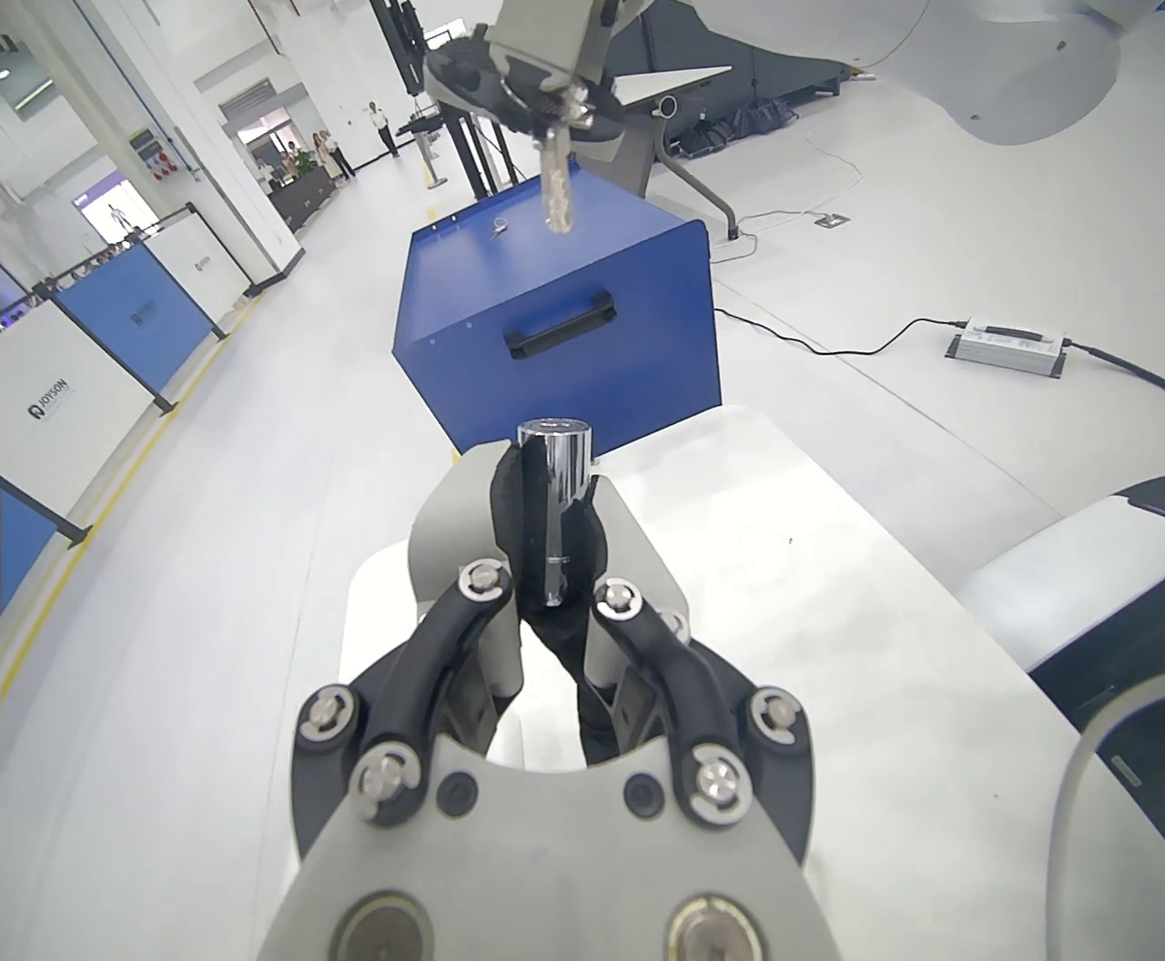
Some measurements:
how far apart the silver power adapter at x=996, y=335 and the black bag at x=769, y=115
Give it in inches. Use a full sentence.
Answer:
distance from the silver power adapter at x=996, y=335 to the black bag at x=769, y=115 is roughly 130.6 in
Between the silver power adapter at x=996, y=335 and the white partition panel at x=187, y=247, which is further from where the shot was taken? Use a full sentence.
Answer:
When the white partition panel at x=187, y=247 and the silver power adapter at x=996, y=335 are compared by camera distance, the farther is the white partition panel.
